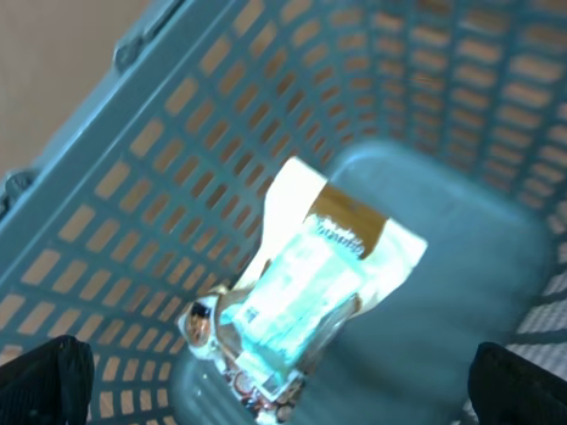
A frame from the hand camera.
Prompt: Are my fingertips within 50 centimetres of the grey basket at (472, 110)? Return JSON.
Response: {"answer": true}

